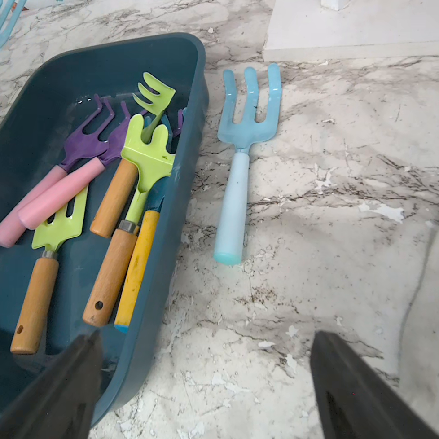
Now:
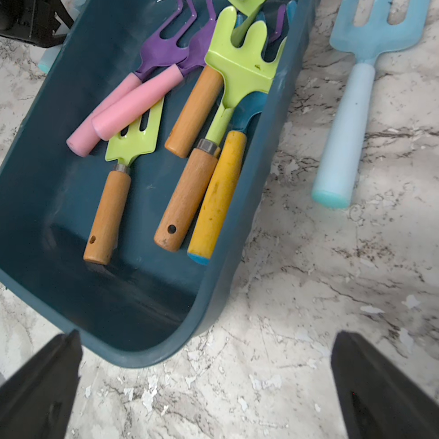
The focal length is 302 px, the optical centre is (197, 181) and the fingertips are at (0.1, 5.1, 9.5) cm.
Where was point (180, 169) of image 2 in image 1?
[104, 249]
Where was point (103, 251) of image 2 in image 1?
[32, 339]
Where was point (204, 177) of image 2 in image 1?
[126, 254]
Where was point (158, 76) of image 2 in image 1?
[82, 167]
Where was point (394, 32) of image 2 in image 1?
[260, 128]
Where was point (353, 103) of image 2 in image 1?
[236, 182]
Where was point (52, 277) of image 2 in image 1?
out of view
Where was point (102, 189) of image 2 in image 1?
[29, 277]
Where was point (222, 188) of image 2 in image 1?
[142, 261]
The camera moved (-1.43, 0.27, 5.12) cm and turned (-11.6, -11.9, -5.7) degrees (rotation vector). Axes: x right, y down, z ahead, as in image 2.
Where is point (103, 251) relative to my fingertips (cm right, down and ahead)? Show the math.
Same point in image 1: (32, 339)
Lens distortion: small
Corrected for the turn = (32, 339) rotated by (11.6, 11.9, 5.7) degrees = (105, 247)
Shift in y = 247 - 251 = -4 px, too small to triangulate
Estimated depth ≈ 25.7 cm
Right of the camera ≈ -8.0 cm
Down from the camera ≈ 5.5 cm
From the fingertips = (right, down, depth) - fingertips = (-8.0, 5.5, 25.7) - (0.1, 5.1, 9.5) = (-8.1, 0.4, 16.2) cm
Is that point where the fingertips would close? no
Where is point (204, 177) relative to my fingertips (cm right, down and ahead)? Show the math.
Same point in image 1: (126, 254)
Lens distortion: small
Corrected for the turn = (126, 254) rotated by (11.6, 11.9, 5.7) degrees = (188, 186)
Shift in x = 188 - 204 = -16 px
Pixels from centre = 188 - 197 = -9 px
Depth = (focal length * move right - pixels from centre * move ahead) / shift = (302 * (-1.43) - (-9) * 5.12) / (-16) = (-431.86 - (-46.08)) / (-16) = -385.78 / (-16) = 24.1 cm
Right of the camera = (x - centre x) * depth / focal length = (204 - 197) * 24.1 / 302 = 0.6 cm
Down from the camera = (y - centre y) * depth / focal length = (177 - 181) * 24.1 / 302 = -0.3 cm
From the fingertips = (right, down, depth) - fingertips = (0.6, -0.3, 24.1) - (0.1, 5.1, 9.5) = (0.5, -5.4, 14.6) cm
Is that point where the fingertips would close? no
